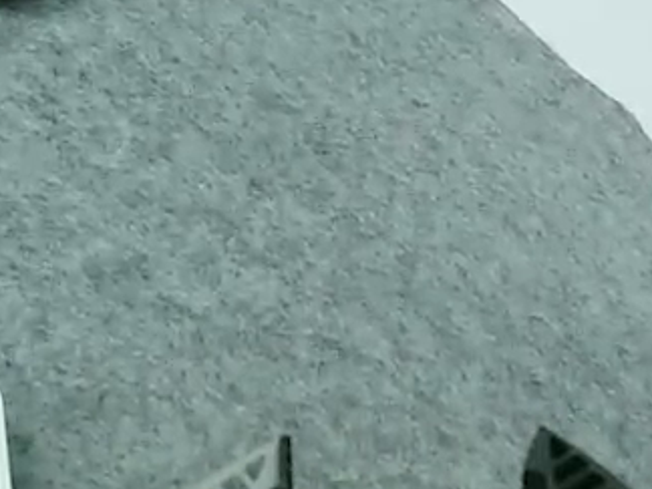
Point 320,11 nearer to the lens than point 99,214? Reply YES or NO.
NO.
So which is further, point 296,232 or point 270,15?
Point 270,15.
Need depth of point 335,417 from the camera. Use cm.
24.7 cm.
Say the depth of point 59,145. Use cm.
26.5 cm.
